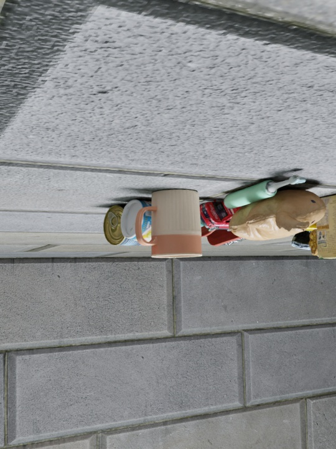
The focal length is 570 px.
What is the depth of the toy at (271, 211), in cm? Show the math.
Edges: (235, 235), (321, 198)
Actual size parallel to the image plane ≈ 14.9 cm
Size in pixels = √((321 − 235)² + (235 − 198)²) = 94 px
Distance = focal length × actual size ÷ size in pixels = 570 × 14.9 ÷ 94 = 90.4 cm
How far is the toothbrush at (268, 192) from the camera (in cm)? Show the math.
Edges: (223, 203), (302, 177)
Actual size parallel to the image plane ≈ 12.9 cm
Size in pixels = √((302 − 223)² + (203 − 177)²) = 83 px
Distance = focal length × actual size ÷ size in pixels = 570 × 12.9 ÷ 83 = 88.6 cm
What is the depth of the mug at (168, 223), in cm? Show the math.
Edges: (168, 189), (168, 258)
Actual size parallel to the image plane ≈ 11.2 cm
Size in pixels = 258 − 189 = 69 px
Distance = focal length × actual size ÷ size in pixels = 570 × 11.2 ÷ 69 = 92.5 cm
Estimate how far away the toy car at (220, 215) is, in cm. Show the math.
Edges: (199, 207), (240, 207)
Actual size parallel to the image plane ≈ 7.5 cm
Size in pixels = 240 − 199 = 41 px
Distance = focal length × actual size ÷ size in pixels = 570 × 7.5 ÷ 41 = 104.3 cm
